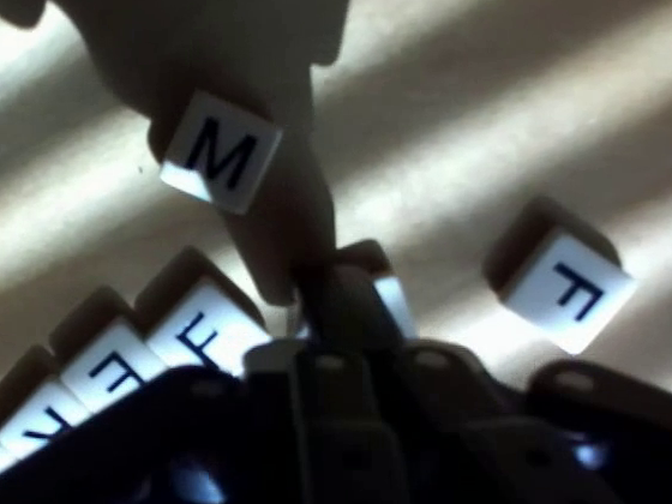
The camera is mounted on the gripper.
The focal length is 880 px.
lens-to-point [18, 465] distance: 10 cm
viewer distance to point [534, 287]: 18 cm
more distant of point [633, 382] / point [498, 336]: point [498, 336]
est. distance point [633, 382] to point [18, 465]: 8 cm
